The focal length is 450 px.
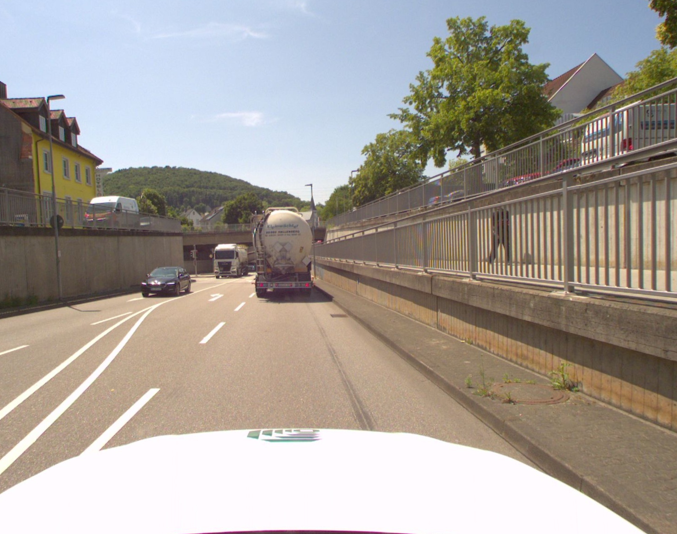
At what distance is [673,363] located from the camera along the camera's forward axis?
382 cm

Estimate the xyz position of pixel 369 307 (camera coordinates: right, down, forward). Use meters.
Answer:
(0.83, 1.19, 13.56)

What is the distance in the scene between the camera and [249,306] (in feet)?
52.5

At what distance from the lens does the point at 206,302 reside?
687 inches

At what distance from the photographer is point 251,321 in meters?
11.7

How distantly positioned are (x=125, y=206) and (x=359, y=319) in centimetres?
2261

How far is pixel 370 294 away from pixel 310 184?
2444 cm

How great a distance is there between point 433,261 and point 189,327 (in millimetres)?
5846

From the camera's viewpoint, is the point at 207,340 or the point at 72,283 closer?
the point at 207,340

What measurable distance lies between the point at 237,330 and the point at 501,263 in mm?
5887

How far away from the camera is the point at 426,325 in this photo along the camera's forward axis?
962 centimetres

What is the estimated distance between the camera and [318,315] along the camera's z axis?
1307 cm

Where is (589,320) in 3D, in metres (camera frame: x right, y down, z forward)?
(2.30, 0.49, 4.55)

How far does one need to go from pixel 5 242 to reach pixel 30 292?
224 centimetres

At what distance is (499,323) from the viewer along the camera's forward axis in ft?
21.5

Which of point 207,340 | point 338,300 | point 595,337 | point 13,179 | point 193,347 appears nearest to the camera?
point 595,337

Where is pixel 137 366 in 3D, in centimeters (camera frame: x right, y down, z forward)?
(-304, 148, 635)

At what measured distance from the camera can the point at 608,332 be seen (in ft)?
14.2

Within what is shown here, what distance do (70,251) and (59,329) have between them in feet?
33.5

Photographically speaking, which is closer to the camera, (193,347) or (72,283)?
(193,347)

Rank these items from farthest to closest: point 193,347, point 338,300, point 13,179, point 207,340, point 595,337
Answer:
point 13,179 → point 338,300 → point 207,340 → point 193,347 → point 595,337

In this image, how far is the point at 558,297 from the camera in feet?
16.4

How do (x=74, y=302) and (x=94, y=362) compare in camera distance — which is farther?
(x=74, y=302)
